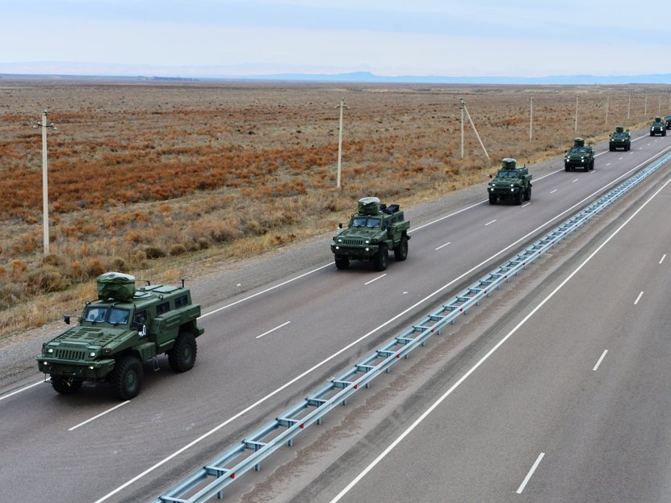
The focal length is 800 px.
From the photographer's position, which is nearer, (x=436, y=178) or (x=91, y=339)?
(x=91, y=339)

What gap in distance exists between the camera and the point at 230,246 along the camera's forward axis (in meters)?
35.4

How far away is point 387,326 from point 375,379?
4.25 m

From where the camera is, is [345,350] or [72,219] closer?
[345,350]

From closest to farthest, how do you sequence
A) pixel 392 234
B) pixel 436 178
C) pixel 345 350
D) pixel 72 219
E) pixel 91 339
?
pixel 91 339 → pixel 345 350 → pixel 392 234 → pixel 72 219 → pixel 436 178

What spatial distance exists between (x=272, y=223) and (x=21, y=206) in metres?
14.7

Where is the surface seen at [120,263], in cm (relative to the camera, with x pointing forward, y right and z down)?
(3104, -828, 47)

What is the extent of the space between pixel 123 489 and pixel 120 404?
4142mm

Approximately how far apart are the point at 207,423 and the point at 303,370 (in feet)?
11.7

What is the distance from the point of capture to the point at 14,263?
30.4 m

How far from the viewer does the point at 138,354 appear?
17.8 meters

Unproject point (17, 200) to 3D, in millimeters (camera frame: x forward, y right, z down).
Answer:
(44902, -17656, -2822)

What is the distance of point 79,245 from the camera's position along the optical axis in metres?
34.7

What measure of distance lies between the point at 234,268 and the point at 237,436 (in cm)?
1601

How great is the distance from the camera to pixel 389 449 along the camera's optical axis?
14.5 meters

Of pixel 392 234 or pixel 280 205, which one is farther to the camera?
pixel 280 205

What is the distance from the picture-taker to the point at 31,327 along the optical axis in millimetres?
23255

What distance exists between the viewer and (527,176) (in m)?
47.6

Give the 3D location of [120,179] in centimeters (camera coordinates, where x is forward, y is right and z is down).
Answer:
(5303, -1413, -473)

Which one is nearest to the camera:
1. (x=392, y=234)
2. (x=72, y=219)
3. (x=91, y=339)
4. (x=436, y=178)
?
(x=91, y=339)

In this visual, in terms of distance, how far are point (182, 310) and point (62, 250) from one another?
15896 millimetres

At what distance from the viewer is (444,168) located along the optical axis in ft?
206

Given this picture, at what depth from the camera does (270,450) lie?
13.8 meters
